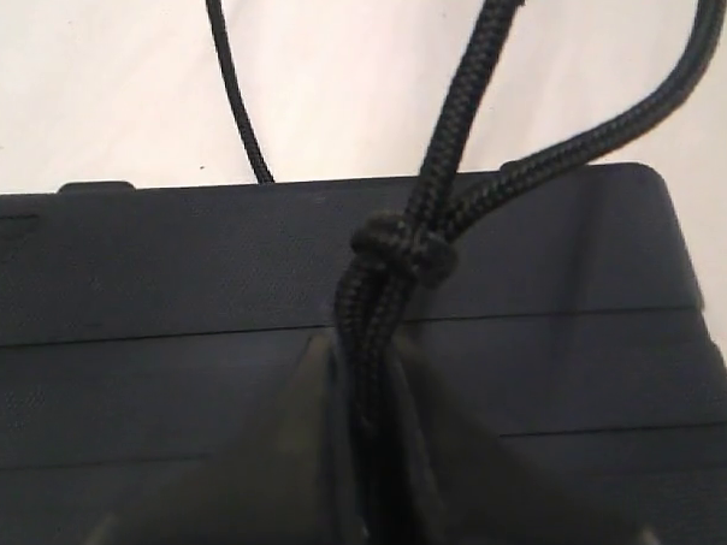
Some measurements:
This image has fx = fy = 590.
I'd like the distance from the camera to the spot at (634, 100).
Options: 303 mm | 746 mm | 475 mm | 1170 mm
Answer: 303 mm
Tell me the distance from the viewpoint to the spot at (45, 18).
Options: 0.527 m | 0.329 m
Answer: 0.329 m
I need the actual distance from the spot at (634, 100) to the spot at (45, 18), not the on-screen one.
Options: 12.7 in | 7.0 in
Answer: 12.7 in
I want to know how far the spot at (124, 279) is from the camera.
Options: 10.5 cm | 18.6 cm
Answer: 18.6 cm
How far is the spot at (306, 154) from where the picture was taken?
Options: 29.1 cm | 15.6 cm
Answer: 29.1 cm
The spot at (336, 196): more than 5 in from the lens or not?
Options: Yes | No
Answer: Yes
